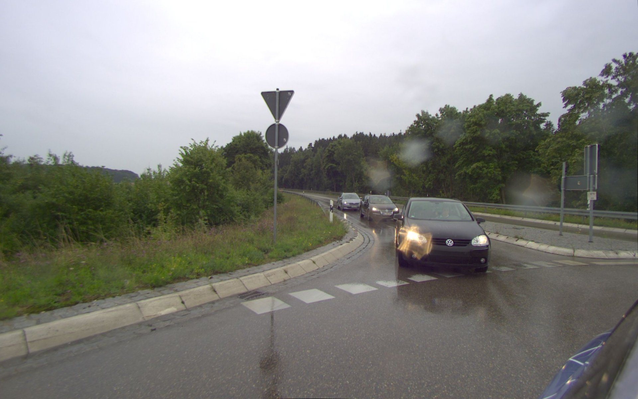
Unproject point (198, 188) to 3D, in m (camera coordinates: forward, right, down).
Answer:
(16.07, -5.68, -0.35)

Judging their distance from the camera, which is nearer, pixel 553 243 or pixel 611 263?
pixel 611 263

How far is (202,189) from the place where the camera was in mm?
16573

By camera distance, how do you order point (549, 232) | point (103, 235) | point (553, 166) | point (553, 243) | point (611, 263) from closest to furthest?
point (611, 263) < point (553, 243) < point (103, 235) < point (549, 232) < point (553, 166)

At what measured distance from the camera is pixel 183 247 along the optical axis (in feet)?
21.2

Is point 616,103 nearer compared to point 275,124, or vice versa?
point 275,124

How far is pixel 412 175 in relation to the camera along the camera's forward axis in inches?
2015

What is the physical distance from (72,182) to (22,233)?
195 centimetres

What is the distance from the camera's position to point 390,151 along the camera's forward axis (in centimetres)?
5881

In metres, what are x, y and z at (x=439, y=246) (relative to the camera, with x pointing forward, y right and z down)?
(6.14, 2.32, 0.90)

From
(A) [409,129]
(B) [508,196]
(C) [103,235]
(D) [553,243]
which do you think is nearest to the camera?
(D) [553,243]

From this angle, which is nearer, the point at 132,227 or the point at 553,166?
the point at 132,227

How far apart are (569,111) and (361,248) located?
1044 inches

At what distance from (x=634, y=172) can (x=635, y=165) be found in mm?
553

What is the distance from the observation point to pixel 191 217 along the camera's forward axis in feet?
63.6

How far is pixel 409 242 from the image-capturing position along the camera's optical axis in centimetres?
657

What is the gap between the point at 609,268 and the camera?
707 centimetres

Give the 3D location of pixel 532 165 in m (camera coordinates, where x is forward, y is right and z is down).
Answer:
(34.09, 22.54, -3.03)

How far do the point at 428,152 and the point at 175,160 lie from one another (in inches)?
1379

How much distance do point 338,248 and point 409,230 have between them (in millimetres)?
2000

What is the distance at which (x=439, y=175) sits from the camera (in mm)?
41797

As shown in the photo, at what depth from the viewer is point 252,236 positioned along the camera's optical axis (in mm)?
8167

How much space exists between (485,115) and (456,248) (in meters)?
32.4
